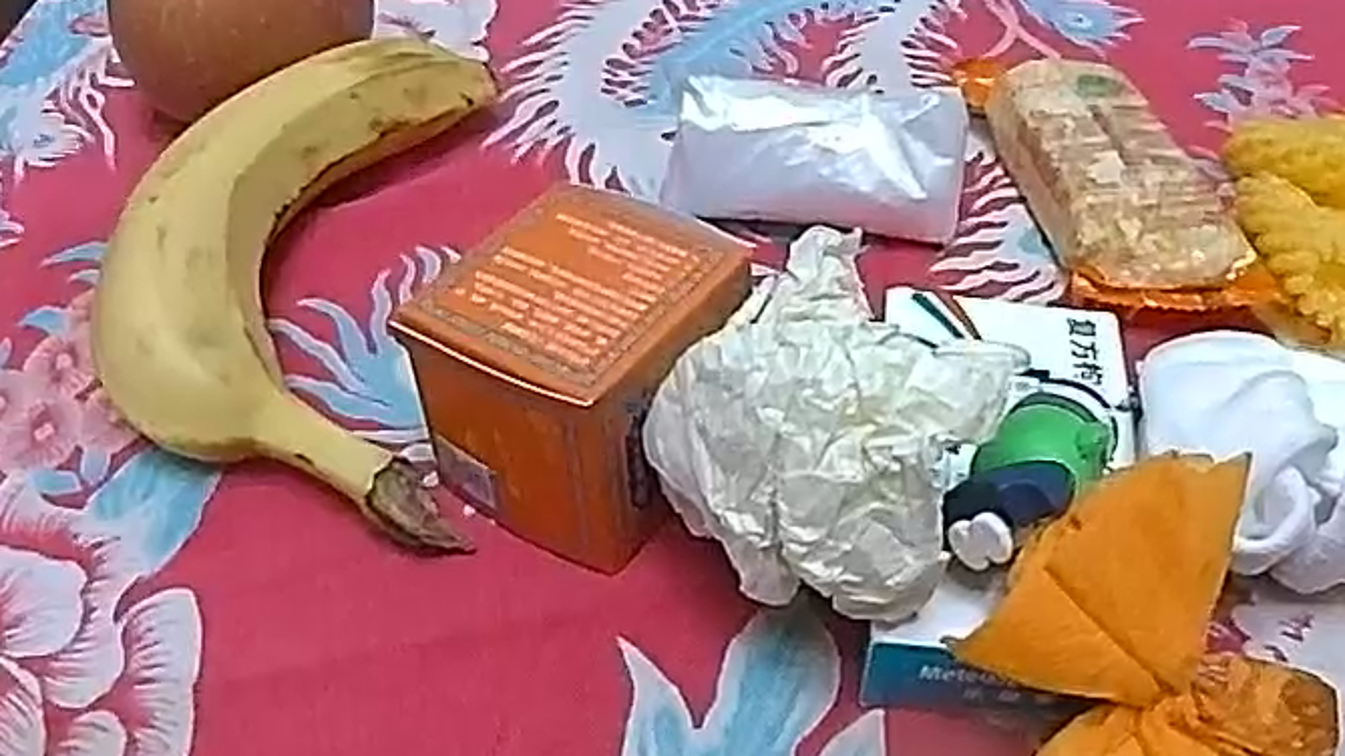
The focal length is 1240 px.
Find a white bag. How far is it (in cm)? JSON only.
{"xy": [811, 151], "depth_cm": 28.0}
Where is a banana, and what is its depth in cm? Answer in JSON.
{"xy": [218, 262], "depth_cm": 23.0}
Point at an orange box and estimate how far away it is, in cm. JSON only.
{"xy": [569, 362], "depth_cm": 19.5}
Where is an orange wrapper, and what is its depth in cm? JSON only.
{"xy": [1163, 724], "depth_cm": 18.4}
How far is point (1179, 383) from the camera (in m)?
0.216
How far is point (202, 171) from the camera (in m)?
0.242
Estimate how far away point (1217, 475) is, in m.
0.197
